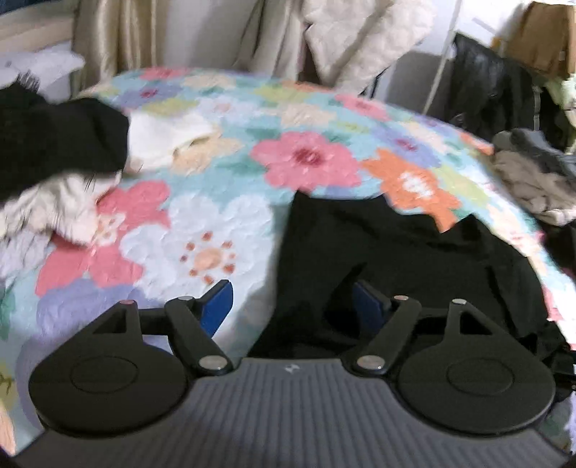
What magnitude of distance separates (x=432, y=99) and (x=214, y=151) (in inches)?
42.91

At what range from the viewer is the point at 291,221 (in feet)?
0.831

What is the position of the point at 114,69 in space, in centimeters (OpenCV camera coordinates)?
(-63.7, -55.6, 69.7)

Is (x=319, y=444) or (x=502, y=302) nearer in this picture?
(x=319, y=444)

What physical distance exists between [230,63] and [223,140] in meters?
1.072

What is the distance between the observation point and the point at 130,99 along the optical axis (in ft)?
1.538

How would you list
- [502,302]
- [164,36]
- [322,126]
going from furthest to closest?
[164,36], [322,126], [502,302]

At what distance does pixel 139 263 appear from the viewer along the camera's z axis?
0.663 feet

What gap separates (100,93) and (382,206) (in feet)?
2.225

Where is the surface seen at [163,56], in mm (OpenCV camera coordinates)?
(-660, -862, 1085)

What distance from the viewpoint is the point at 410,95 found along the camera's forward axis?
1.189m

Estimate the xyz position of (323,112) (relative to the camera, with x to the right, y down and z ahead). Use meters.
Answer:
(0.068, -0.227, 0.520)

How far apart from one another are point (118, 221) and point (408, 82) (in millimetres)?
1406

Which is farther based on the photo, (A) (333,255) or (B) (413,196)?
(B) (413,196)

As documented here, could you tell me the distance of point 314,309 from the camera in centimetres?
19.2

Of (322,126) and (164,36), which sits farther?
(164,36)

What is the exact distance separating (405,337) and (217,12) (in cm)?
149.1

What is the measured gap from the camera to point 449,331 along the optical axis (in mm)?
67

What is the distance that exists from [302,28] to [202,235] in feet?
2.939

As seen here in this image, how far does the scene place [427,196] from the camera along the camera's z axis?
35.8 cm

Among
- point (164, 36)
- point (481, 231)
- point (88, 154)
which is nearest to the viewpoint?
point (88, 154)

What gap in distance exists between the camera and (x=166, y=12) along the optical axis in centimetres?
91.4

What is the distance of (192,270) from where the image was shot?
0.687 ft
